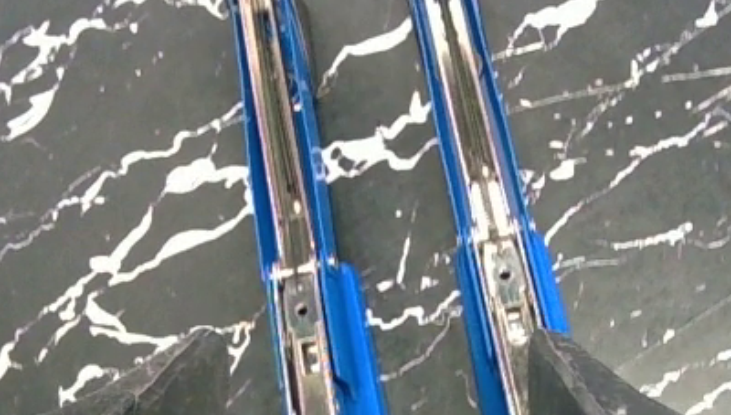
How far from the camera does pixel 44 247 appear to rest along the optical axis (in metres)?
0.328

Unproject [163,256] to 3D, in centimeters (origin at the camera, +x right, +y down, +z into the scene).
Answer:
(-7.8, 2.0, 31.3)

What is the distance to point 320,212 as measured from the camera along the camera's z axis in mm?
275

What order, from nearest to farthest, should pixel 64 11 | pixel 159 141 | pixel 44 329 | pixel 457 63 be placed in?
pixel 457 63 < pixel 44 329 < pixel 159 141 < pixel 64 11

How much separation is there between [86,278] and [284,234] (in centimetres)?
9.5

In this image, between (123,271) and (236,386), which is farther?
(123,271)

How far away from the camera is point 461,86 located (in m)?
0.279

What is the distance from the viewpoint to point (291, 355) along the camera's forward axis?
0.837ft

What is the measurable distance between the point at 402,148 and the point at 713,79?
117mm

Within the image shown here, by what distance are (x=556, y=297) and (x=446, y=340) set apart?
0.133ft

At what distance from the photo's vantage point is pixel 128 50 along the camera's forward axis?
360 mm

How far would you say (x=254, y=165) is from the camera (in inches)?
11.34

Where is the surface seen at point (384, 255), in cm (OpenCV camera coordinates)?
(0.7, 1.8, 29.0)

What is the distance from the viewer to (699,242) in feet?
0.860

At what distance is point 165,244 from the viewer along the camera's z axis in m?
0.315

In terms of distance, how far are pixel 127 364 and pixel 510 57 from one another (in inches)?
7.36

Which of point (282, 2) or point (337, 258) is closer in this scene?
point (337, 258)

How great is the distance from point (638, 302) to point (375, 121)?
0.122 metres

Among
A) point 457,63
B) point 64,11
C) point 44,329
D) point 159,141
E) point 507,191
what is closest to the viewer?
point 507,191

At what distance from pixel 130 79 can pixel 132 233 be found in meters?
0.074

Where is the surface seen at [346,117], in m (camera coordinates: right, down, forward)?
(-0.007, -0.035, 0.318)

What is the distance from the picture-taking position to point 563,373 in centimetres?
11.3

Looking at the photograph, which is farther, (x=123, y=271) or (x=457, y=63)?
(x=123, y=271)
